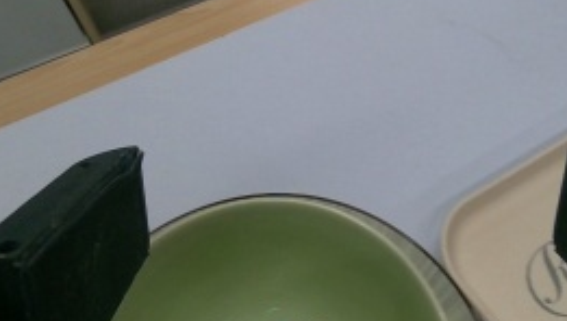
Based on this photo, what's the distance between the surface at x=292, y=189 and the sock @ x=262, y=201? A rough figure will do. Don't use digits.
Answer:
not in view
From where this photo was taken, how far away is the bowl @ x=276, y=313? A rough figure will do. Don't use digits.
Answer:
eight inches
